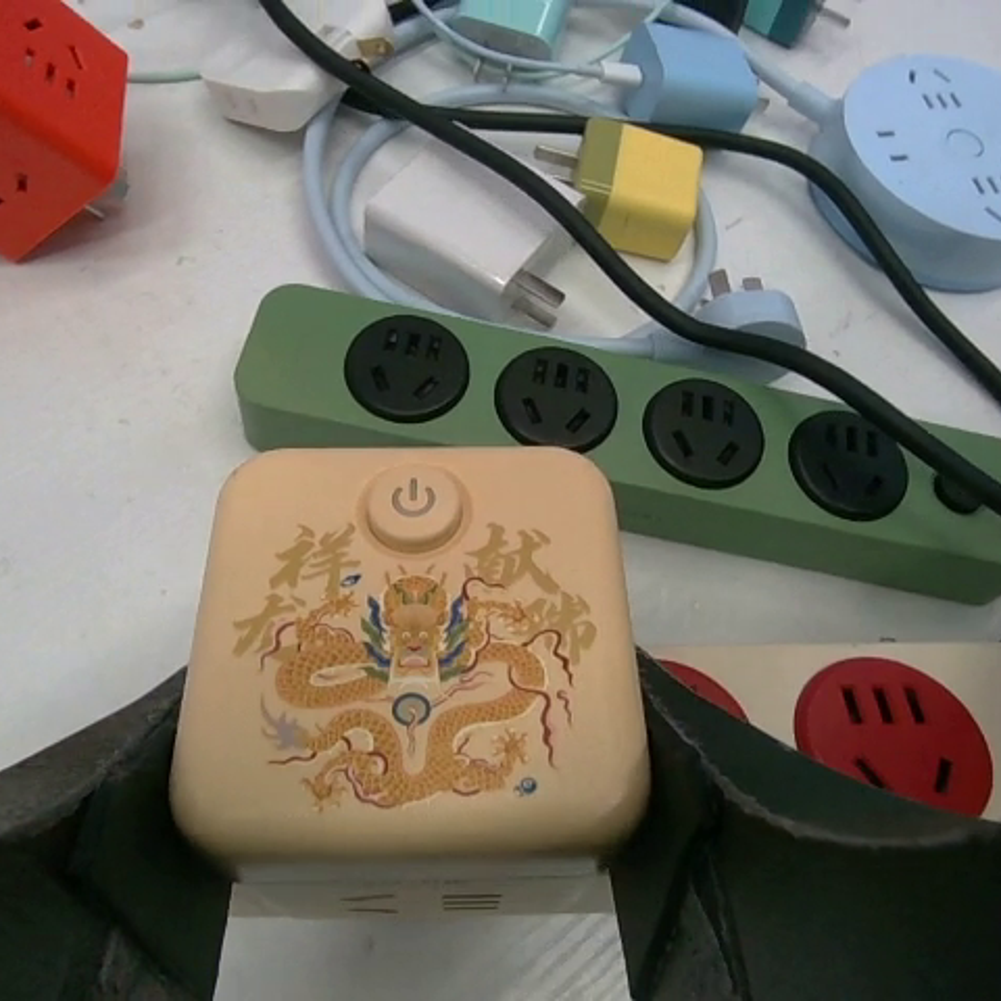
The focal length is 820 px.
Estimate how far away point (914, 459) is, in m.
0.24
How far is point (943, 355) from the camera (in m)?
0.30
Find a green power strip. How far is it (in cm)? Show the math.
Pixel: (885, 526)
Endpoints: (631, 531), (667, 366)
Size in the image = √((667 − 631)² + (531 − 366)²) = 169 px
Physical size ≈ 5.2 cm
Distance from the camera = focal length × physical size / size in the image = 820 × 5.2 / 169 = 25.2 cm
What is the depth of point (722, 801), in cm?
7.6
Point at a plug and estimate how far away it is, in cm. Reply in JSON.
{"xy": [639, 178], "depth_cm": 28.4}
